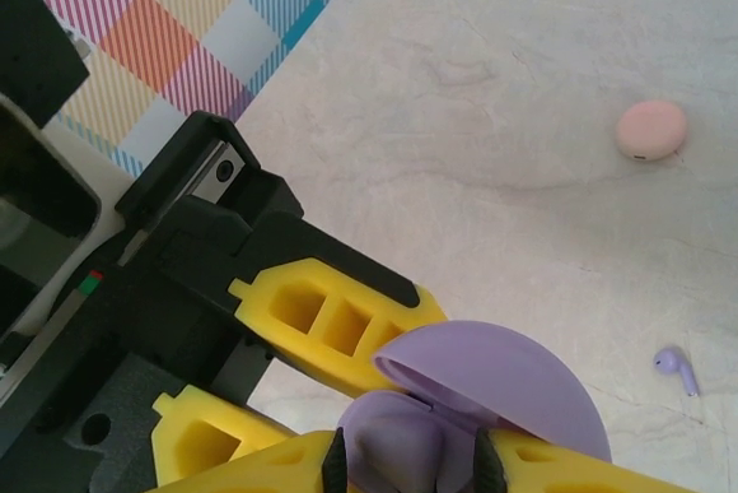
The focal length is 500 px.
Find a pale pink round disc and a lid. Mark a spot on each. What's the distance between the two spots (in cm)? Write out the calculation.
Pale pink round disc: pixel (652, 130), depth ≈ 38.0 cm
Lid: pixel (481, 370), depth ≈ 8.6 cm
Gap across the image ≈ 21.6 cm
Depth gap = 38.0 − 8.6 = 29.4 cm
Distance = √(gap across the image² + depth gap²) = √(21.6² + 29.4²) = 36.5 cm
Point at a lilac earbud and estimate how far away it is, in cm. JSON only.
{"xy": [668, 361], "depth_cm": 32.4}
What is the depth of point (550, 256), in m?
0.394
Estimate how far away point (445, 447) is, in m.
0.093
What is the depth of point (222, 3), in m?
0.653
